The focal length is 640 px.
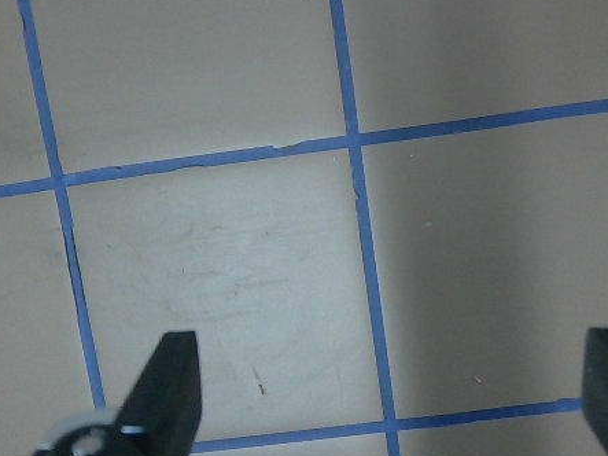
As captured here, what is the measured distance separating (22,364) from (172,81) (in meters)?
0.268

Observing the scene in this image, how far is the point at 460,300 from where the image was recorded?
511 millimetres

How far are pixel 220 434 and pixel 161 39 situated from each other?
0.325 metres

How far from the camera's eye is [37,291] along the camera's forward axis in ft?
1.779

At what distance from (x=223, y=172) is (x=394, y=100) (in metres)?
0.145

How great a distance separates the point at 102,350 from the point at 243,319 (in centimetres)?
12.1

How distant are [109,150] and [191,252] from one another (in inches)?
4.04

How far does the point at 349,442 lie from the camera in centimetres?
54.5

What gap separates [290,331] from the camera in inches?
20.85

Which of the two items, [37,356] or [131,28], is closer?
[131,28]

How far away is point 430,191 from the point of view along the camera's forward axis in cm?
49.6

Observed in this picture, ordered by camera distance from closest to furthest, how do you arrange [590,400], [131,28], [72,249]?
[590,400]
[131,28]
[72,249]

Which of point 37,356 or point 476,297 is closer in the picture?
point 476,297

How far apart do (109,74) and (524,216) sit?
341mm

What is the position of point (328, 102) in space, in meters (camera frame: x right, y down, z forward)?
(0.019, -0.097, 0.489)

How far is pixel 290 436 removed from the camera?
54.8 cm

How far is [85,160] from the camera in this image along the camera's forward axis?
1.693 ft

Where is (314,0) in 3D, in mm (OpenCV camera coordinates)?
(8, -171, 474)

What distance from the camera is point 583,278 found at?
499 mm

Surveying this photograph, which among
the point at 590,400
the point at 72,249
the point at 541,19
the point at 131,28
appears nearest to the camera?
the point at 590,400

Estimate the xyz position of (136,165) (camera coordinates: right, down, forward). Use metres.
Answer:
(-0.132, -0.050, 0.513)

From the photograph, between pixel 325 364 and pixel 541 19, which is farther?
pixel 325 364

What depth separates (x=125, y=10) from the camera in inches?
19.26
